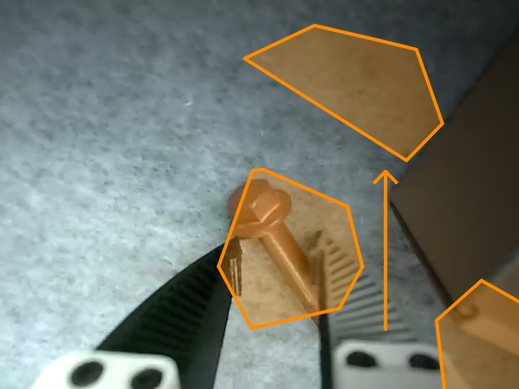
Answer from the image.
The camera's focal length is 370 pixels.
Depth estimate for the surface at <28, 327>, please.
approximately 0.151m
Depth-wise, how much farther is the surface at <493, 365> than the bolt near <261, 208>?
approximately 0.042m
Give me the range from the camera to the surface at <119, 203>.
approximately 0.122m
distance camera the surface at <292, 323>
approximately 0.143m
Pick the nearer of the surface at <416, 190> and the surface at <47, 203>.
the surface at <416, 190>
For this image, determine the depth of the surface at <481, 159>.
approximately 0.084m
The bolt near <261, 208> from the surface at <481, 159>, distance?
approximately 0.056m
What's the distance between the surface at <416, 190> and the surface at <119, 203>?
approximately 0.093m
